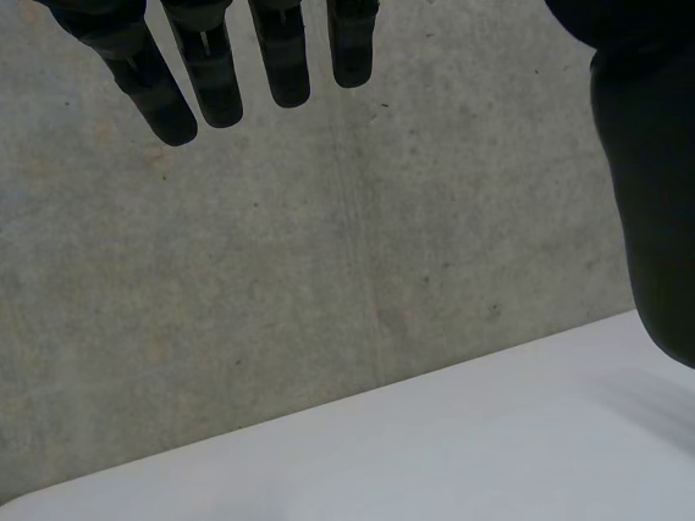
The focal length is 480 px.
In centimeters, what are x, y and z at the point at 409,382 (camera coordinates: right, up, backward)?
(9.9, -19.4, -75.4)

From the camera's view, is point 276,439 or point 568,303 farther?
point 568,303

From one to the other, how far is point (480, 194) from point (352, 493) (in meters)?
0.480

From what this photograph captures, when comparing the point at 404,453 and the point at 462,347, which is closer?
the point at 404,453

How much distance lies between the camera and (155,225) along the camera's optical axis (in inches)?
25.58

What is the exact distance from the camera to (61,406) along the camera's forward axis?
0.653m

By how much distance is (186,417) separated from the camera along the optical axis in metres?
0.694

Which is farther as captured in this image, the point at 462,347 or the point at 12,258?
the point at 462,347

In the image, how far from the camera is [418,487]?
519 mm

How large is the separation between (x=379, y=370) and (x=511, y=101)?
476 millimetres

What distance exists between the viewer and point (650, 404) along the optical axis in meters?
0.582

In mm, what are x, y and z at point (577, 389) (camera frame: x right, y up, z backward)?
(317, -179, -646)

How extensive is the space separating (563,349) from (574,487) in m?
0.328

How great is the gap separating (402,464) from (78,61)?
630 mm

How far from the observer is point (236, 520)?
0.526 meters

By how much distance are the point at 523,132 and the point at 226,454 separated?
66.0 centimetres

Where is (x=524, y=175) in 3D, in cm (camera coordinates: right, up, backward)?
(29.1, 14.0, -77.7)

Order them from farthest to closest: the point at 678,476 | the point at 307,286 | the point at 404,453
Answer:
1. the point at 307,286
2. the point at 404,453
3. the point at 678,476

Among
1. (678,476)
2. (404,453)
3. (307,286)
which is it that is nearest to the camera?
(678,476)

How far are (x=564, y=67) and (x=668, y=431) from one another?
56.5 cm

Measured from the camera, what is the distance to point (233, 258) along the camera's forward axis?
0.680 meters

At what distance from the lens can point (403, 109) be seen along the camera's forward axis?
71.1cm

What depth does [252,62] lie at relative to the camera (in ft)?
2.130
